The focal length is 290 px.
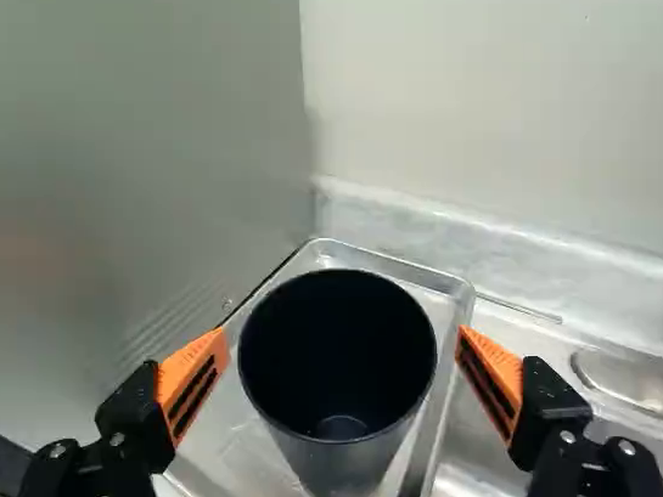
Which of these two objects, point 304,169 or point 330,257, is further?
point 330,257

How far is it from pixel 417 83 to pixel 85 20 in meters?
0.292

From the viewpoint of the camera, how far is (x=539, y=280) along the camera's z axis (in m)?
0.348

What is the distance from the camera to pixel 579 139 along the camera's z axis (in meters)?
0.287

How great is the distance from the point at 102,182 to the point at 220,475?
0.749 feet

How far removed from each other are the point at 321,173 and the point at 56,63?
1.089 feet

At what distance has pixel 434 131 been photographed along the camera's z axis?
1.145ft

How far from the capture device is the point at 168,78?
0.196 metres

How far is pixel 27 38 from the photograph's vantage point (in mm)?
133

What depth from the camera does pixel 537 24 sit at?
262 millimetres

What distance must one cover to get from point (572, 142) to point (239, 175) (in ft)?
1.081

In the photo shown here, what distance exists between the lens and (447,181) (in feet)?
1.218

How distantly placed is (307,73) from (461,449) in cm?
44.8

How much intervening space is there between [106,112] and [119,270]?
0.097 metres

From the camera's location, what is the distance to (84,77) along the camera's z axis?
15.7 cm

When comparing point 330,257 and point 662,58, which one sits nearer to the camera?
point 662,58

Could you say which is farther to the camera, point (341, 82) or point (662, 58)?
point (341, 82)

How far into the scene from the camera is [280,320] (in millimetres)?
157

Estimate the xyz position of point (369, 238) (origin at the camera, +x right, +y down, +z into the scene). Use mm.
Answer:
(56, -14, 435)

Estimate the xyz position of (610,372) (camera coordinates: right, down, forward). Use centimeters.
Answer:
(29.0, 12.9, 28.3)

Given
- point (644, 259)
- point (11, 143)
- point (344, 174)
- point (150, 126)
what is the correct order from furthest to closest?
1. point (344, 174)
2. point (644, 259)
3. point (150, 126)
4. point (11, 143)

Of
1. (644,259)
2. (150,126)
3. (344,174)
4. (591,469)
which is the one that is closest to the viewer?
(591,469)

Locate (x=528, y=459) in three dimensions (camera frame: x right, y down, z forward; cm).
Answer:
(7.7, 8.3, 10.5)
